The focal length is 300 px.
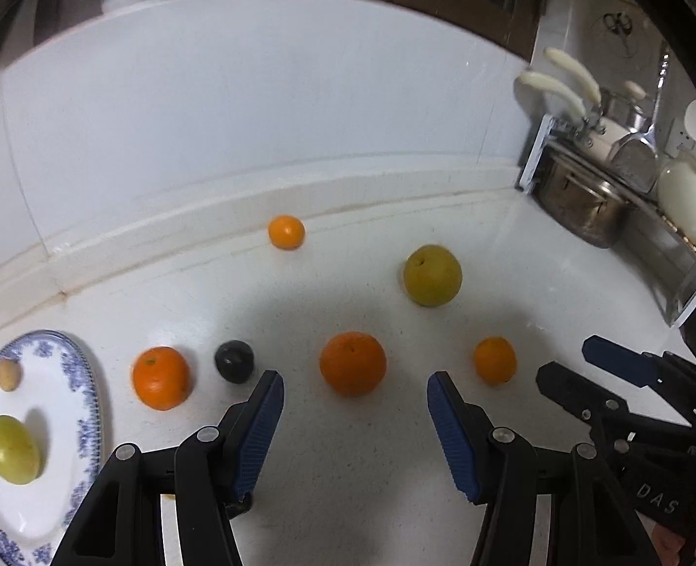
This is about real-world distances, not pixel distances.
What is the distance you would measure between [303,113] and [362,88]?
0.068 meters

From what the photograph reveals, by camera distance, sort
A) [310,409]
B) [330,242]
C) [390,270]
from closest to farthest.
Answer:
[310,409] → [390,270] → [330,242]

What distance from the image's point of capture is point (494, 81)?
1.059 ft

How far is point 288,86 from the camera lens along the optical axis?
0.757ft

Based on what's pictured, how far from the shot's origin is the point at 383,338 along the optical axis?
0.721 ft

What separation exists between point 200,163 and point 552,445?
37.3 cm

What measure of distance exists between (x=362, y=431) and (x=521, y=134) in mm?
537

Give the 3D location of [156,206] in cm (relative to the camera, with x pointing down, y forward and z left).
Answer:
(-7.5, 23.8, 18.2)

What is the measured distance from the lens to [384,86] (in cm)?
27.3

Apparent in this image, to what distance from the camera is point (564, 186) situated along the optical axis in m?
0.387

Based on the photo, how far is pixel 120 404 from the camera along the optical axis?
152mm

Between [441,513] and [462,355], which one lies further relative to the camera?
[462,355]

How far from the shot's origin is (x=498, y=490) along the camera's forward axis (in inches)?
2.04

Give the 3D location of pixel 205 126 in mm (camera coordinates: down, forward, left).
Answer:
(-139, 219, 125)

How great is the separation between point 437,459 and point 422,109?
357 mm

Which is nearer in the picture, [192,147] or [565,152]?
[192,147]

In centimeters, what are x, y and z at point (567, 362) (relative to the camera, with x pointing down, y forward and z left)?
(6.9, 21.2, -19.8)

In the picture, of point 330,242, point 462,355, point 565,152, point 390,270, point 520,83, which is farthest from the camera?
point 565,152

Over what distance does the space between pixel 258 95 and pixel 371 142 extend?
0.142 meters

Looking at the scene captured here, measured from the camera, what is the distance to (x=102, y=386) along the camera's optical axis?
15.7 cm

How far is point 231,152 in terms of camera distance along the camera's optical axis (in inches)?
9.82

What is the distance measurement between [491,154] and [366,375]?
0.436m

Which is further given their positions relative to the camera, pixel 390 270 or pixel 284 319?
pixel 390 270
